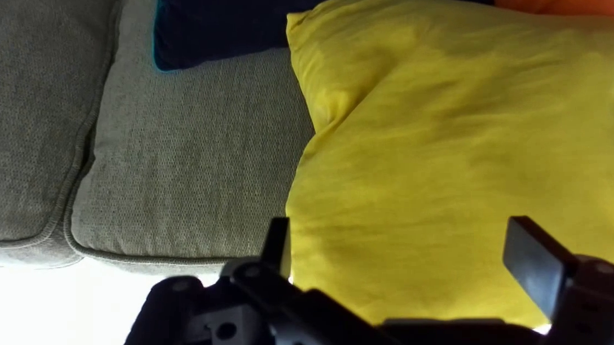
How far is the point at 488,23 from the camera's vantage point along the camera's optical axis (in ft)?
1.159

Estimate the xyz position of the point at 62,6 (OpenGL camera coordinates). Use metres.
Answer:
(-0.310, 0.210, -0.529)

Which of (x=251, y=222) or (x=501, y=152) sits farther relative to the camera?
(x=251, y=222)

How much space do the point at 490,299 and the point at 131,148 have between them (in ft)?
1.370

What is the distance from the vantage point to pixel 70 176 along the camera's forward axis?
500 mm

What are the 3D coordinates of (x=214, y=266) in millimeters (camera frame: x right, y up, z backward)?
(-111, -114, -489)

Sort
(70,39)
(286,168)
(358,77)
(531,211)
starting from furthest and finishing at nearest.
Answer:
(70,39)
(286,168)
(358,77)
(531,211)

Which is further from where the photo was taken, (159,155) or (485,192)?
(159,155)

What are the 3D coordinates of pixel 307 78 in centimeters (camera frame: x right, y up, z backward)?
(0.0, 9.2, -39.7)

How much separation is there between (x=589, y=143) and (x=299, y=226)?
0.787ft

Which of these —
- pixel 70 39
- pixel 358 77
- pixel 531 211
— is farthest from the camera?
pixel 70 39

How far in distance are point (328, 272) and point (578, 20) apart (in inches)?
12.80

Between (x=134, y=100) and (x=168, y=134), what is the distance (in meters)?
0.065

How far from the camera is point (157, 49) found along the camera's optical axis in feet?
1.546

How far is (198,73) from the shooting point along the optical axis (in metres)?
0.492

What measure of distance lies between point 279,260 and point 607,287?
9.1 centimetres

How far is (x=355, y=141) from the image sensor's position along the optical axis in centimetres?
33.6

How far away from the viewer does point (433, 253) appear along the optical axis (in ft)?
1.001

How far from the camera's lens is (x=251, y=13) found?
0.439 meters

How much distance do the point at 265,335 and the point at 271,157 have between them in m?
0.367

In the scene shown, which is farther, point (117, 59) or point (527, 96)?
point (117, 59)

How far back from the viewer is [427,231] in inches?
12.14

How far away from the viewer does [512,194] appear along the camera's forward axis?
0.979 feet
